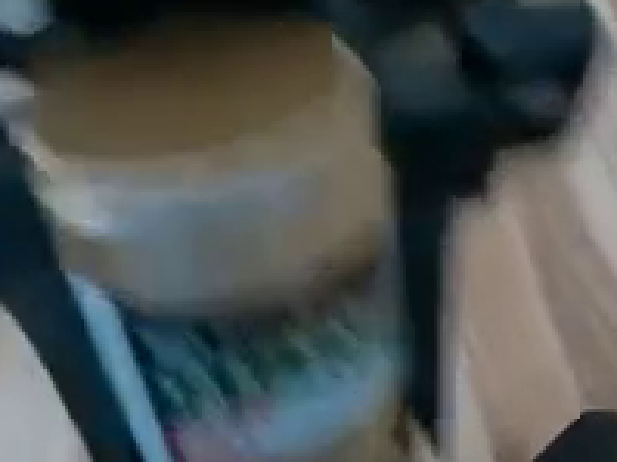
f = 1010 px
Is the spot at pixel column 82, row 289 nearer the camera than the spot at pixel column 596, row 317, or is it the reverse? Tell me briefly.
Answer:
the spot at pixel column 82, row 289
For my depth test, please say which of the spot at pixel column 283, row 367 and the spot at pixel column 438, row 361 is the farther object. Tell me briefly.
Answer:
It's the spot at pixel column 438, row 361.
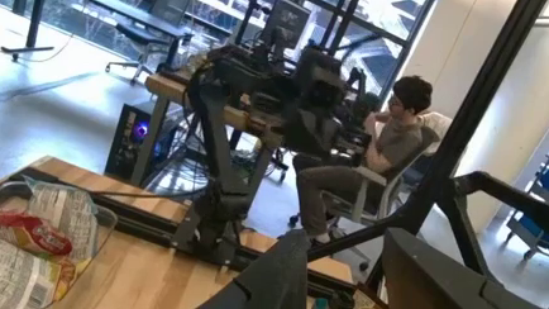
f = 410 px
Is the spot at pixel column 447, row 5 nearer the camera than the spot at pixel column 351, row 236, or is it the reverse? Tell me briefly.
Answer:
the spot at pixel column 351, row 236
For my depth test, please say which of the spot at pixel column 108, row 200 and the spot at pixel column 449, row 101 is the farther object. Tell me briefly.
Answer:
It's the spot at pixel column 449, row 101.
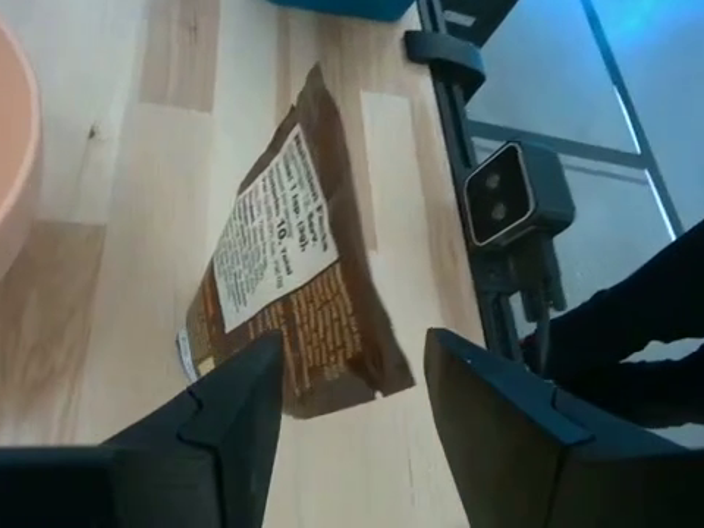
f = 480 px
Is the spot at pixel column 345, row 343 nearer the camera than the spot at pixel column 110, row 358, or is it the reverse? Tell me briefly.
Answer:
the spot at pixel column 345, row 343
For my depth test, please say which of the spot at pixel column 486, row 204 and the spot at pixel column 605, row 261 is the farther object. Tell me briefly.
Answer:
It's the spot at pixel column 605, row 261.
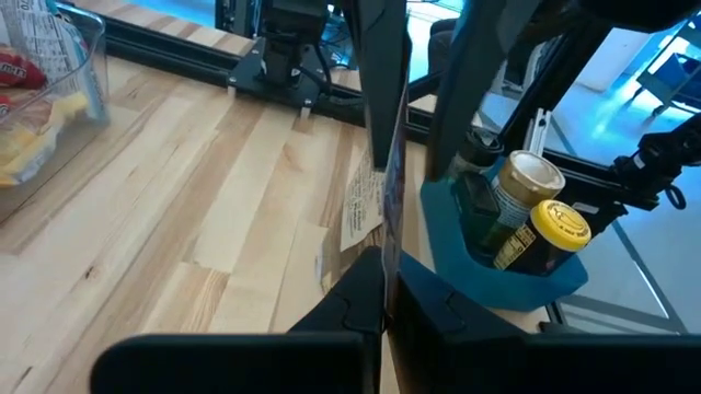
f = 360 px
Is the spot at pixel column 420, row 217 nearer the camera than the spot at pixel column 633, row 42, or is it the reverse? Tell me briefly.
Answer:
the spot at pixel column 420, row 217
For my depth test, please say which of the spot at pixel column 96, row 275 and the spot at pixel column 623, row 128 is the farther object. Tell me briefly.
Answer:
It's the spot at pixel column 623, row 128.
